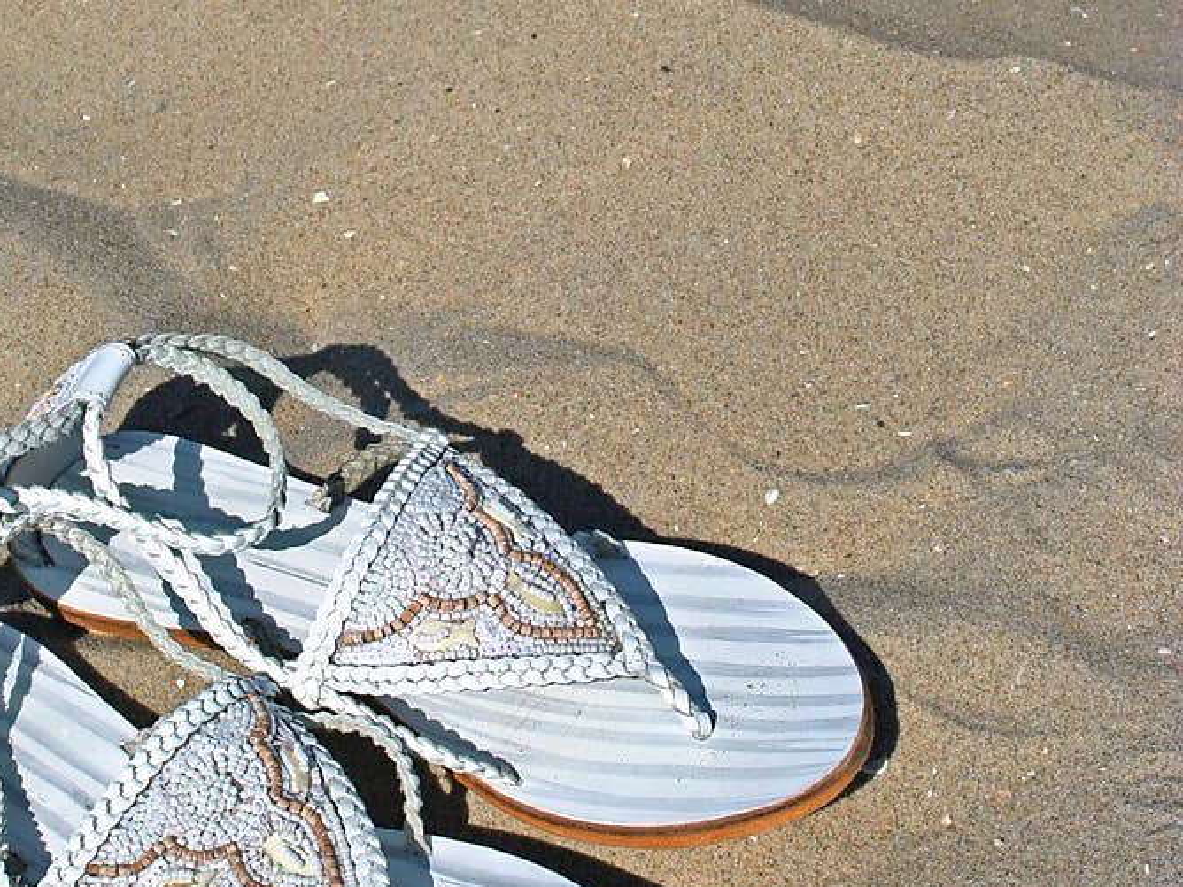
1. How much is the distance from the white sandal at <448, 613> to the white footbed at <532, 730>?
3.9 cm.
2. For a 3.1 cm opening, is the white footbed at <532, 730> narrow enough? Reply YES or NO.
NO.
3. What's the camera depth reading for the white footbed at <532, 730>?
89.2 cm.
